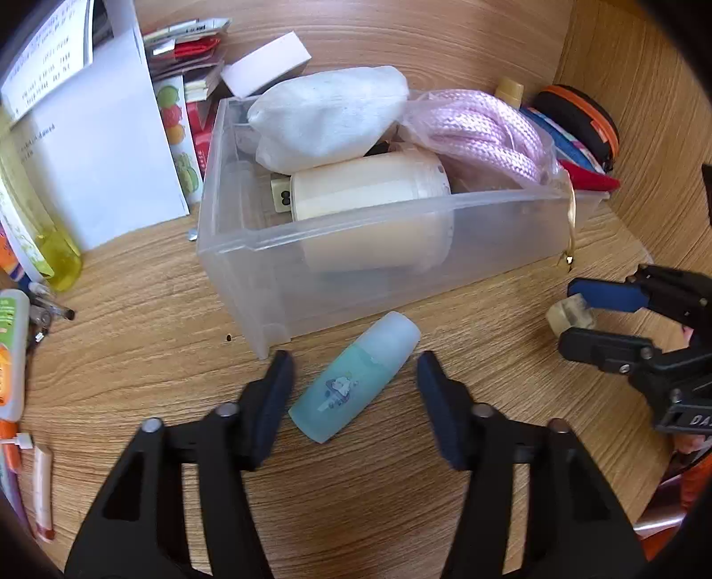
If a laser pointer held at the small teal bottle @ [356, 383] put its dot on the eraser, in which direction across the image was it shining, left or right?
Answer:
Right
If the photo is rotated 180 degrees, on which side of the white pouch does the eraser appear, right or left?
Answer:
Left
Ranking the objects by how close they appear to the image's bottom edge, closest first, does the cream cylinder @ [363, 182] rank above the eraser?
Answer:
No
